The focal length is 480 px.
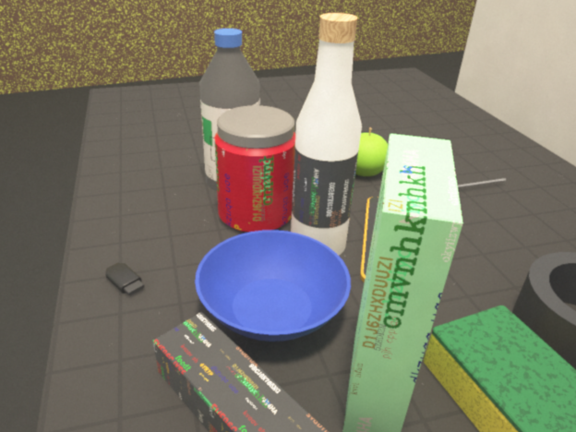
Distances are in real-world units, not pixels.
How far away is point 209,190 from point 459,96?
22.07 inches

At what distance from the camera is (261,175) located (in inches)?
19.06

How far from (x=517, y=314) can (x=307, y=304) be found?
0.601ft

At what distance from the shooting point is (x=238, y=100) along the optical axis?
1.746ft

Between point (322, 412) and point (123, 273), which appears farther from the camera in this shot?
point (123, 273)

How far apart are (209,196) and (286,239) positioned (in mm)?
164

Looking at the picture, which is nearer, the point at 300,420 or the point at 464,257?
the point at 300,420

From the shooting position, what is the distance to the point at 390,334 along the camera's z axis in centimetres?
27.7

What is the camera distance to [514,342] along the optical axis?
364mm

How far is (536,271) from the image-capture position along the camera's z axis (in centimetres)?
42.0

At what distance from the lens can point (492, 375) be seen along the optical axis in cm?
33.8

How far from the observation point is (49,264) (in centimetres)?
163.1

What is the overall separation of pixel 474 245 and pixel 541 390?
0.219 m

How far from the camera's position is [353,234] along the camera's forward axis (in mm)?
537

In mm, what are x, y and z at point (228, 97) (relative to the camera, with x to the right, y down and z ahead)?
(-66, -132, 528)

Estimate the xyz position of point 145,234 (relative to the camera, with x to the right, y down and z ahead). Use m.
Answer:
(-0.157, 0.020, 0.522)

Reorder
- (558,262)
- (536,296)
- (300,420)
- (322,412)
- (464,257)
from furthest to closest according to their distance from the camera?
(464,257), (558,262), (536,296), (322,412), (300,420)
